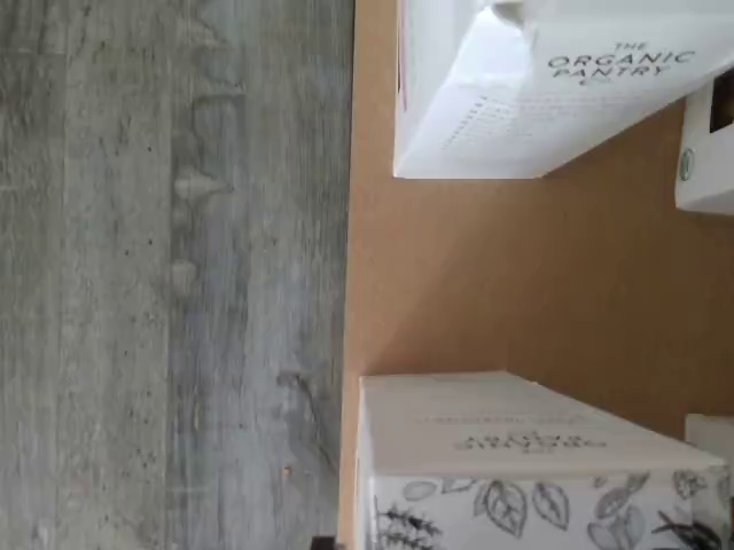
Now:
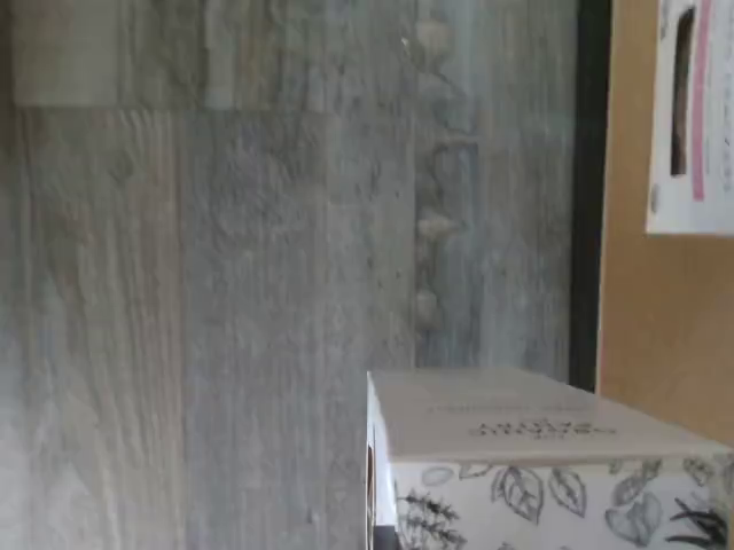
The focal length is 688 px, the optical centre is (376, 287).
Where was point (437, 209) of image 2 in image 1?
[197, 167]
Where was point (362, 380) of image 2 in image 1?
[105, 366]
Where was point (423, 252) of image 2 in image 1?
[181, 216]
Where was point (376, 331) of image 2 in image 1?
[123, 307]
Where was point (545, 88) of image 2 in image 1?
[317, 40]
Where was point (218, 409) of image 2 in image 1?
out of view
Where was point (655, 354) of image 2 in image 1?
[408, 312]
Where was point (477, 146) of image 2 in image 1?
[244, 99]
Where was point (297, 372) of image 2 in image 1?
[24, 356]
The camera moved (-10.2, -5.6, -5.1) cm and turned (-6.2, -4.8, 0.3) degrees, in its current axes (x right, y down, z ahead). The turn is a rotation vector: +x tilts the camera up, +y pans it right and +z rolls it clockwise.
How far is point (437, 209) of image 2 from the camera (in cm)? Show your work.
Match in image 1: (197, 167)
Lens distortion: small
Without the rotation = (197, 167) rotated by (6.2, 4.8, -0.3) degrees = (253, 92)
Parallax in x = 253 - 437 = -184 px
Pixels from centre = 253 - 376 = -123 px
Depth = (focal length * move right - pixels from centre * move ahead) / parallax = (688 * (-10.2) - (-123) * (-5.1)) / (-184) = (-7017.6 - 627.3) / (-184) = -7644.9 / (-184) = 41.5 cm
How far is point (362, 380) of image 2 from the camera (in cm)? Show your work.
Match in image 1: (105, 366)
Lens distortion: small
Without the rotation = (105, 366) rotated by (6.2, 4.8, -0.3) degrees = (171, 291)
Parallax in x = 171 - 362 = -191 px
Pixels from centre = 171 - 376 = -205 px
Depth = (focal length * move right - pixels from centre * move ahead) / parallax = (688 * (-10.2) - (-205) * (-5.1)) / (-191) = (-7017.6 - 1045.5) / (-191) = -8063.1 / (-191) = 42.2 cm
